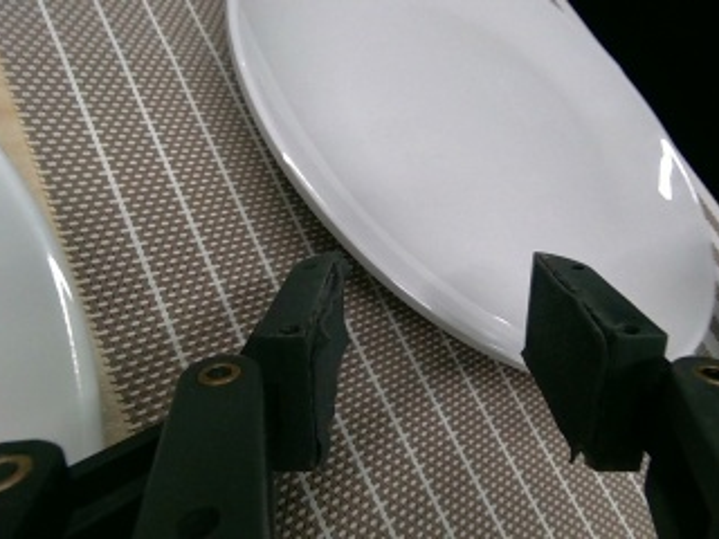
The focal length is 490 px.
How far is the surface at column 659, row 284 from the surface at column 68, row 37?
approx. 0.200 meters
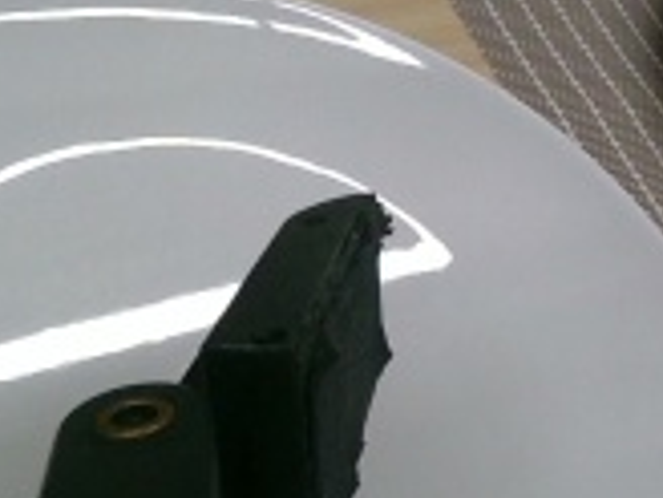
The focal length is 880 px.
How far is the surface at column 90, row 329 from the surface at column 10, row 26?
approx. 0.060 meters
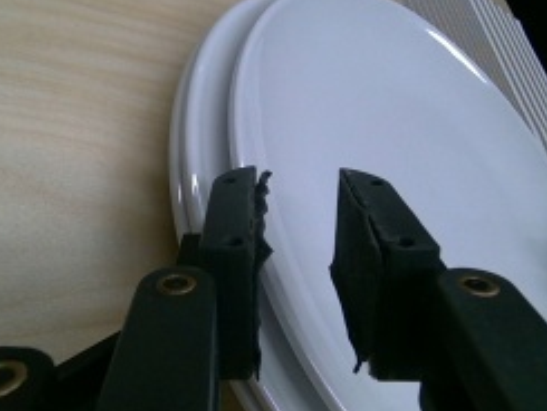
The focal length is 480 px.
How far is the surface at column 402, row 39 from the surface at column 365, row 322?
approx. 0.188 meters
